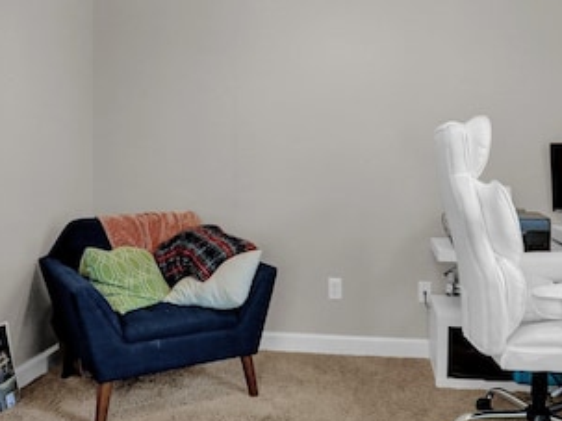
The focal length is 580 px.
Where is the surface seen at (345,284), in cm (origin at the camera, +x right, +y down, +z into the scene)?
(36, 41, 331)

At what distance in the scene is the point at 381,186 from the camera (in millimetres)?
3227

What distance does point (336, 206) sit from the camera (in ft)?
10.8

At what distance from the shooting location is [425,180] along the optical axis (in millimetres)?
3183

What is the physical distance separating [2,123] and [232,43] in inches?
51.4

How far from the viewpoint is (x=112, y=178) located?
345cm

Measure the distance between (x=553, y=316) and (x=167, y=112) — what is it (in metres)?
2.28

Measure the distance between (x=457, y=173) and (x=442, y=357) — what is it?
48.4 inches

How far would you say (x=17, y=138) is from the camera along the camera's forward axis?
2.73m

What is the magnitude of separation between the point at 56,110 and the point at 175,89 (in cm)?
66

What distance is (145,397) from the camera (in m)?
2.72

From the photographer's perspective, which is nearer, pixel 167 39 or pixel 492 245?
pixel 492 245

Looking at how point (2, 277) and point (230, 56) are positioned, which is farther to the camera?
point (230, 56)

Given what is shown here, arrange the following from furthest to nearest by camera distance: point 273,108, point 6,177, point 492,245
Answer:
point 273,108
point 6,177
point 492,245

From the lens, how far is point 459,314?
2.79 m

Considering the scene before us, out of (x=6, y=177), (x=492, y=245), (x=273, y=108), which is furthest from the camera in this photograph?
(x=273, y=108)

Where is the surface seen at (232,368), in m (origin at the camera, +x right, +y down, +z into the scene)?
(-0.25, 0.80, 3.10)

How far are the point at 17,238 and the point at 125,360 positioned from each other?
851mm

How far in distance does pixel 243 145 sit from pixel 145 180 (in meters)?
0.63

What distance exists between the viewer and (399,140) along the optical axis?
3181mm

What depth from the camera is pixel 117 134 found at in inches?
135

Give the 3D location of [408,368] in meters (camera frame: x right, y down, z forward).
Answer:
(0.67, 0.81, 3.12)

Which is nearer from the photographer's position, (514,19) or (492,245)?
(492,245)
